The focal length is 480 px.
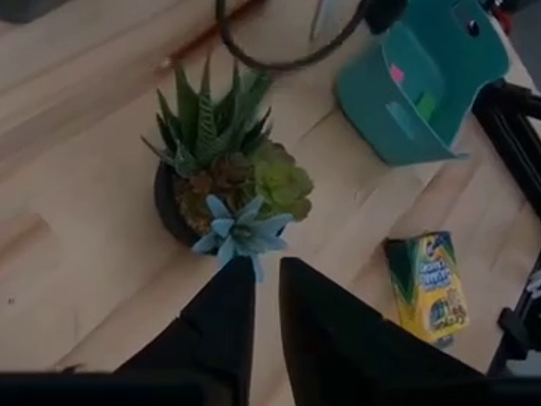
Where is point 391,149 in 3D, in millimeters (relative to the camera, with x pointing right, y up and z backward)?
(119, 54, -493)

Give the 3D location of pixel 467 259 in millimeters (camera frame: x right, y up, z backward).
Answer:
(225, -65, -576)

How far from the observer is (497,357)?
0.571 meters

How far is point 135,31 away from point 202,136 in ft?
0.497

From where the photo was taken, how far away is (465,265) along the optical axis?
0.572 meters

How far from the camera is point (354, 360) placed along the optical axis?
0.064m

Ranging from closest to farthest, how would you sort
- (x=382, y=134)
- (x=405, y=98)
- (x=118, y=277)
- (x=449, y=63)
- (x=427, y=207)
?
(x=118, y=277) → (x=405, y=98) → (x=382, y=134) → (x=427, y=207) → (x=449, y=63)

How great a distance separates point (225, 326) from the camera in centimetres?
7.1

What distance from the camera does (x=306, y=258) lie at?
435 mm

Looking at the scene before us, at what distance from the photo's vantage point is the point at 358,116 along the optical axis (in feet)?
1.597

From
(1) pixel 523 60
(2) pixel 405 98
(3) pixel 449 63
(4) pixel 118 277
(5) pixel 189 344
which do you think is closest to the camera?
(5) pixel 189 344

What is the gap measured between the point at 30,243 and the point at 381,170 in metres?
0.353

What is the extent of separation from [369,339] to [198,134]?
23.5cm

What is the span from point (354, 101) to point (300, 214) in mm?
188

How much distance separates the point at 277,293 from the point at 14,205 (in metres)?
0.217

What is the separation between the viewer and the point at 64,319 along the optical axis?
304 millimetres

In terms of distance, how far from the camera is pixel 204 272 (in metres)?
0.372

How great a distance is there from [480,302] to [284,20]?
38.4 cm

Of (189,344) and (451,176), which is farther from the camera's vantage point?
(451,176)

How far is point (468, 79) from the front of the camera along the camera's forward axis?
584mm

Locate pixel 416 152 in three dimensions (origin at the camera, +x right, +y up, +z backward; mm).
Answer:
(140, 49, -480)

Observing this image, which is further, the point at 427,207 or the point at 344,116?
the point at 427,207

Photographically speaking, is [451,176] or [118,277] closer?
[118,277]
